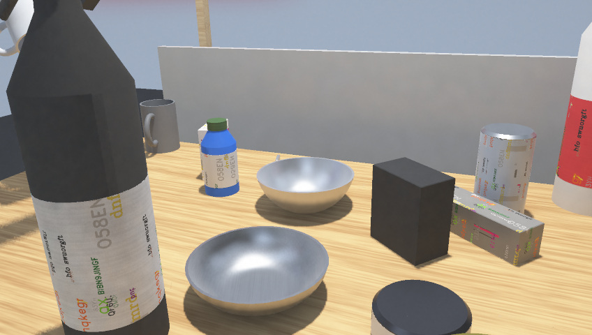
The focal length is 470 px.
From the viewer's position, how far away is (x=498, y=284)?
1.626 feet

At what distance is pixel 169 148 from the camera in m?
0.929

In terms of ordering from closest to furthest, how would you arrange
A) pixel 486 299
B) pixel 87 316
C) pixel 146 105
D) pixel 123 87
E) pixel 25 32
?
pixel 123 87
pixel 87 316
pixel 486 299
pixel 25 32
pixel 146 105

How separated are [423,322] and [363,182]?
38.8cm

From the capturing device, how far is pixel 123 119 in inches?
13.58

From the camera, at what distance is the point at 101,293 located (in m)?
0.369

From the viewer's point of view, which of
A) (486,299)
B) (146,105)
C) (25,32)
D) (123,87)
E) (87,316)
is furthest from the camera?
(146,105)

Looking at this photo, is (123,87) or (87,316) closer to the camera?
(123,87)

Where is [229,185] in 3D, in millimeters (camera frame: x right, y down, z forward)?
(-102, 28, 721)

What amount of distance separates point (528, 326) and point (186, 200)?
48.3 centimetres

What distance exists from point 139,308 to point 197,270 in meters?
0.103

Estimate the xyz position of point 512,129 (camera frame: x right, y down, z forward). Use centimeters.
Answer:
(27.7, -4.9, 60.1)

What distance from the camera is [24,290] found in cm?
50.4

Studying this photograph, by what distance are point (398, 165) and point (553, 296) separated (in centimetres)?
21.0

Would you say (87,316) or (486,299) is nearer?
(87,316)

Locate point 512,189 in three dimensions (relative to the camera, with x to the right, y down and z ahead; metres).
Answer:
(0.275, 0.028, 0.598)

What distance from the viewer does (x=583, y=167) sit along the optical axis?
0.622 metres

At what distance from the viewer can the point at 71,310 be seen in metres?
0.376

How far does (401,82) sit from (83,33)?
0.732 meters

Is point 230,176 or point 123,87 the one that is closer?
point 123,87

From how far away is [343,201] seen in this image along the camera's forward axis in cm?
69.8

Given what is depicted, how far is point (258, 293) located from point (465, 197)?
0.970 ft

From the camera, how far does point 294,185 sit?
72.7cm
